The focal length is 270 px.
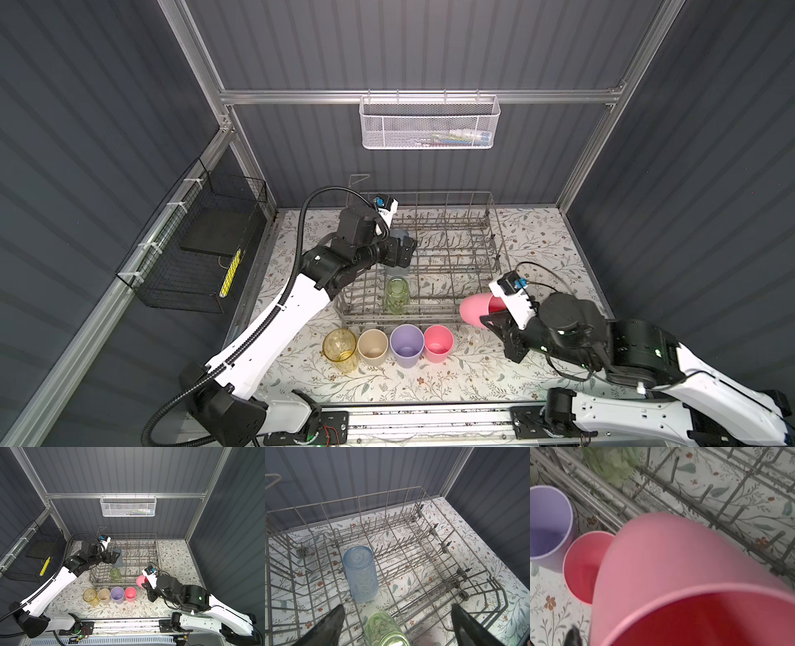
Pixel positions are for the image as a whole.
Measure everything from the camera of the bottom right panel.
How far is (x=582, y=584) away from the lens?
37.7cm

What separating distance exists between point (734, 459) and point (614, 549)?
39.9 centimetres

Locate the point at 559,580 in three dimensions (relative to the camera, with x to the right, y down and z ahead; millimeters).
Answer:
(-155, 48, 401)

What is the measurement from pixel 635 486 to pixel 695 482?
0.317 feet

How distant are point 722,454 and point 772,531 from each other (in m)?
0.136

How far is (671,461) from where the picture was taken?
1.552ft

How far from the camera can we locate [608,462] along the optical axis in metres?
0.353

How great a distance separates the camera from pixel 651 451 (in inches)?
18.74

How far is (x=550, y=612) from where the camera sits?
1.279 feet

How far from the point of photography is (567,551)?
311mm

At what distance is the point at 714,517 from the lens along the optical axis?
0.449 m

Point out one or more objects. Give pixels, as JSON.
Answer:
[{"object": "pink cup", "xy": [698, 572]}]

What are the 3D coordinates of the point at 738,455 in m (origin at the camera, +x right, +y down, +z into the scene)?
(0.122, -0.144, 0.485)

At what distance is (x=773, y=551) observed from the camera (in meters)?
0.444
